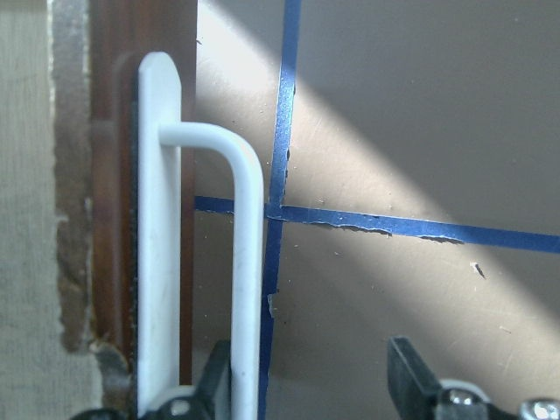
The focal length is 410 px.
Distance of the spot at (346, 271) from the lens?
1. 249.4 cm
2. 54.4 cm
3. 116.4 cm
4. 25.4 cm
=> 4
how far the spot at (235, 294) from the spot at (79, 385)
1. 4.9 cm
2. 9.7 cm
3. 6.9 cm
=> 3
How far is the spot at (325, 47) beyond the spot at (54, 374) as seen from the camera?
1. 29.6 cm
2. 10.2 cm
3. 17.4 cm
=> 2
How far away from the viewer does the spot at (317, 33) sit?
1. 24.9 cm
2. 35.2 cm
=> 1
